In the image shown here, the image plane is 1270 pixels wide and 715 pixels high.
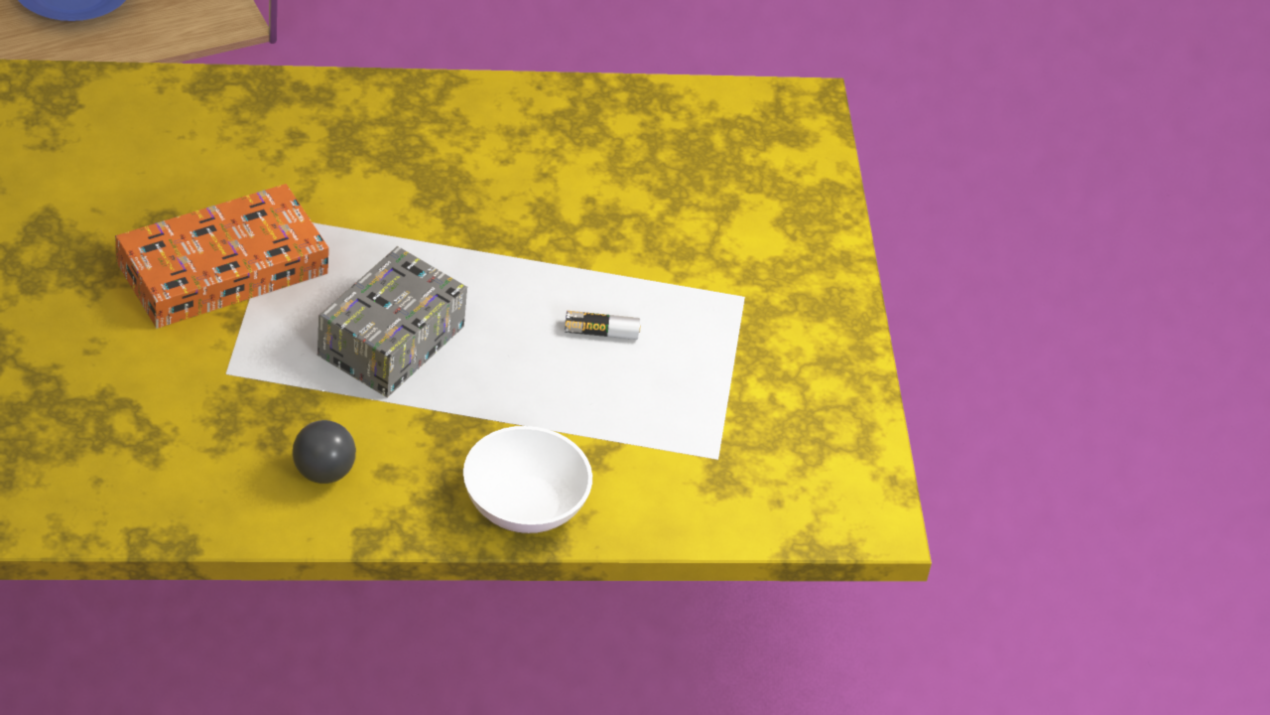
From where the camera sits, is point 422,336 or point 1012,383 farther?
point 1012,383

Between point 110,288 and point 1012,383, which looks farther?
point 1012,383

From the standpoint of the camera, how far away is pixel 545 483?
280.4 centimetres

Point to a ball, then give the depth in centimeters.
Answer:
(323,452), 274.3 centimeters

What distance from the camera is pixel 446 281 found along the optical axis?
289.0 cm

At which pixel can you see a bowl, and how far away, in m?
(527,479), 2.805 m

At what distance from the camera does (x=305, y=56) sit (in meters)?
4.160

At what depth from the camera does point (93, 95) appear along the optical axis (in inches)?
121.80

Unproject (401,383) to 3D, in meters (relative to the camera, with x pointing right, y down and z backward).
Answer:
(-0.216, 0.024, -2.870)

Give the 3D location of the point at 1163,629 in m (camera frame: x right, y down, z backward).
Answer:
(0.618, 0.317, -3.636)

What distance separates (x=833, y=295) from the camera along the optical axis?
300.8cm

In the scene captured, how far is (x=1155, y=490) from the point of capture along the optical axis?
378.3 centimetres

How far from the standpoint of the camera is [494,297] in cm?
296.0

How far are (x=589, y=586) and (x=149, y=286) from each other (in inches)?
34.85

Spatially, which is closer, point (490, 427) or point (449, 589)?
point (490, 427)

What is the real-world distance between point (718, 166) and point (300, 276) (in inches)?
17.79

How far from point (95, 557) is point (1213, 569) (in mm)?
1536

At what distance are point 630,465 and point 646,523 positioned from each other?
0.070 meters

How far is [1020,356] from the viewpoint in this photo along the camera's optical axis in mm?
3915
